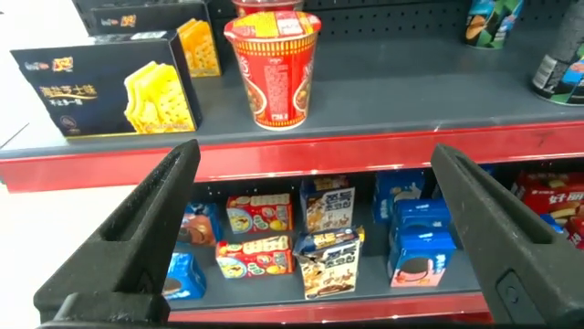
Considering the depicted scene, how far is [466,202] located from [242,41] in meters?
0.240

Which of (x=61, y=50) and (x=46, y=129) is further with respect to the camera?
(x=46, y=129)

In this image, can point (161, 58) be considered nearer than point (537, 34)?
Yes

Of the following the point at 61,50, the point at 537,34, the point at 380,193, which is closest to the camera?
the point at 61,50

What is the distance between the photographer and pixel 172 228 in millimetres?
98

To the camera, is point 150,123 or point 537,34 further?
point 537,34

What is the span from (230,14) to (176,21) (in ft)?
0.406

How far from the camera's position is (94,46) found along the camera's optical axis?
0.294 meters

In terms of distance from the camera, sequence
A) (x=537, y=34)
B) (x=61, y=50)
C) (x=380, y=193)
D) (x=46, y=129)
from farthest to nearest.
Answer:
(x=380, y=193), (x=537, y=34), (x=46, y=129), (x=61, y=50)

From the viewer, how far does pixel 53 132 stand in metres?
0.369

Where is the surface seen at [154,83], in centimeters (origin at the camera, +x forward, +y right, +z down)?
(31.6, -14.6, -9.1)

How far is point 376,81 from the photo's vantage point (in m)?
0.415

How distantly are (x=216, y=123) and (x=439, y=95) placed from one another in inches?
11.09

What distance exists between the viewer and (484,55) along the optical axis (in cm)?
45.9

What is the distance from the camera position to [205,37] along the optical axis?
0.432m

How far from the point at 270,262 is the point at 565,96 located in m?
0.534

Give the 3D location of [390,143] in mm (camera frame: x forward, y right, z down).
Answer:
(326, 108, -29)

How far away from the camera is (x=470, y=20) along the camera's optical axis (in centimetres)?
47.2

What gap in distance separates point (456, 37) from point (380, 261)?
0.464 metres

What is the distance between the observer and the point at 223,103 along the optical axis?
1.306 feet

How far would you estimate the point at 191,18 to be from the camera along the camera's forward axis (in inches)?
16.38

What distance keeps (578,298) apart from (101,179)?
0.407 meters

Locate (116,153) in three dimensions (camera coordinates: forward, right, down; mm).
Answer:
(340, -201, -18)
